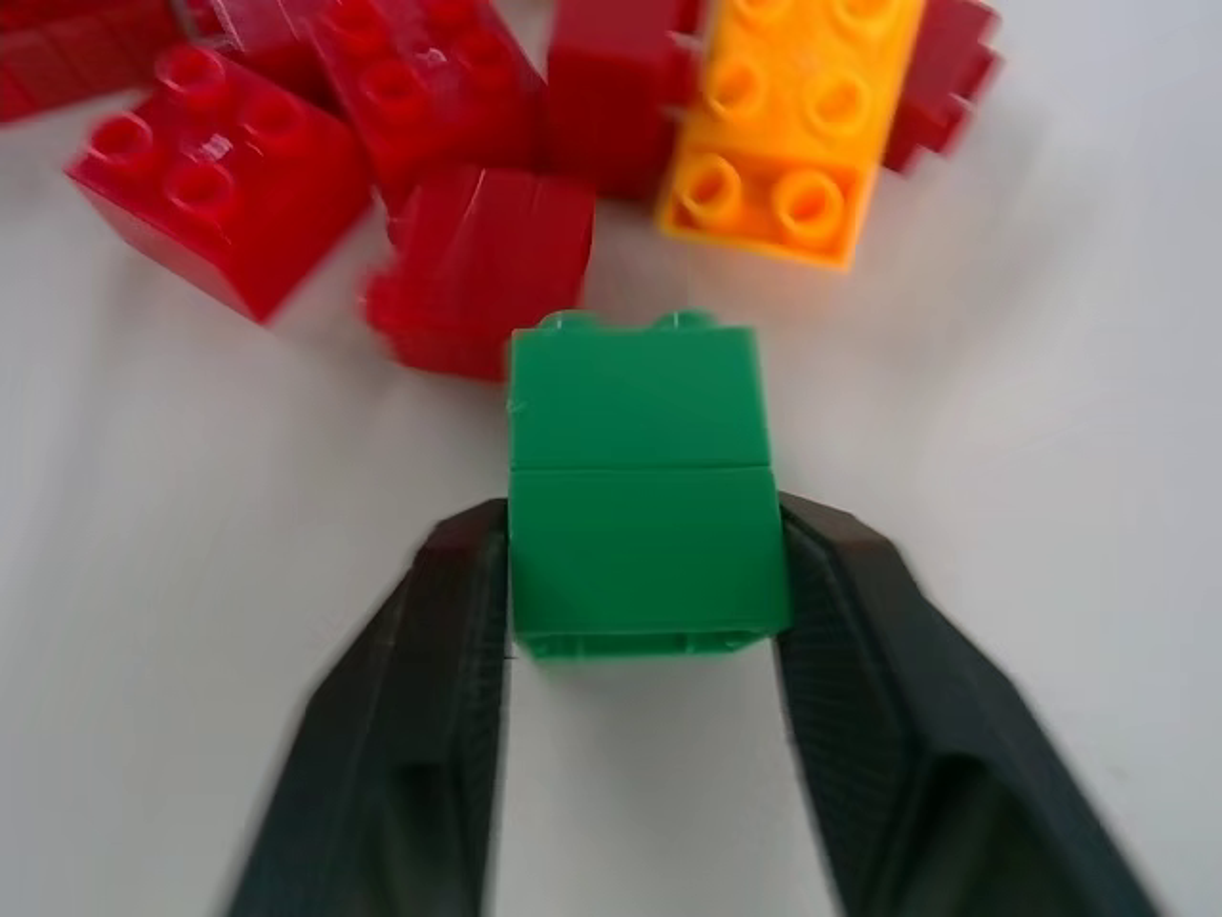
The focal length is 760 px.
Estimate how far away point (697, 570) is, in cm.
8.6
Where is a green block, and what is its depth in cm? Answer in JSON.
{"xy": [646, 562], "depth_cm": 8.6}
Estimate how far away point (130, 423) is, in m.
0.131
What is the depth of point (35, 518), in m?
0.125
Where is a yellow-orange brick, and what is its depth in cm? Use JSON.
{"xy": [783, 138], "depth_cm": 12.7}
